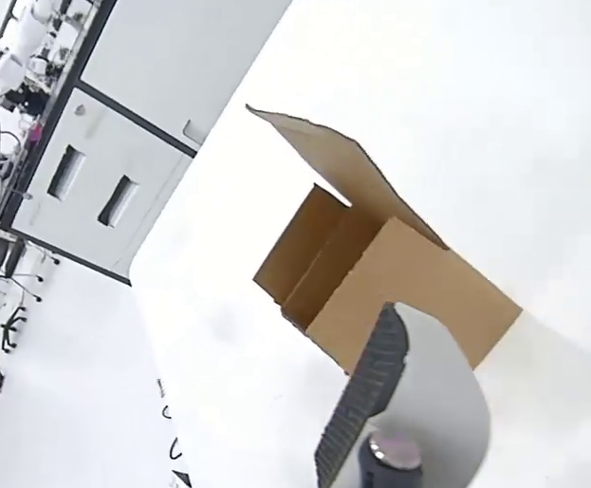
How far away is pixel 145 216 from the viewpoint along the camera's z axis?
1038mm

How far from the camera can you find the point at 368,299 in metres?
0.236

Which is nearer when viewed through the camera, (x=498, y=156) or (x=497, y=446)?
(x=497, y=446)

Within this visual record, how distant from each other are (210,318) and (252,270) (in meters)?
0.077

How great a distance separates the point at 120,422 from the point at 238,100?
1.778m

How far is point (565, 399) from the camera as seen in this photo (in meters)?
0.250

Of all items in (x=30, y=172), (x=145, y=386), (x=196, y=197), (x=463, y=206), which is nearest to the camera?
(x=463, y=206)

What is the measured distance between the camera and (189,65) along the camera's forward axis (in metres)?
0.964

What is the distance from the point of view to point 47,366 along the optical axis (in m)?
3.221

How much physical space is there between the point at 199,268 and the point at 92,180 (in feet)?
1.696

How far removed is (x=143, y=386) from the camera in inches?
77.38

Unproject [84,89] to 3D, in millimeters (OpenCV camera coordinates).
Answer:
(-409, -306, 872)

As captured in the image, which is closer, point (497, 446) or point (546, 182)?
point (497, 446)

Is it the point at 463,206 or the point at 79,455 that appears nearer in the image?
the point at 463,206

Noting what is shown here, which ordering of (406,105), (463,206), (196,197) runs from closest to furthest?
(463,206), (406,105), (196,197)

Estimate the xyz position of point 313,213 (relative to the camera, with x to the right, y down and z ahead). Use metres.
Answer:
(0.008, -0.017, 0.294)

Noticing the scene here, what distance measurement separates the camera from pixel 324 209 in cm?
29.4

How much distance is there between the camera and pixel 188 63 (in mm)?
960

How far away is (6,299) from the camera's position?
4491 millimetres

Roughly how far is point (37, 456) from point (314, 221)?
125.27 inches

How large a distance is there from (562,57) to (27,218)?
978 mm

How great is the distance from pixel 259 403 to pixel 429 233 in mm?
235

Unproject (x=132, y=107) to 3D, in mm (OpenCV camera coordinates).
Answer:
(-332, -278, 926)
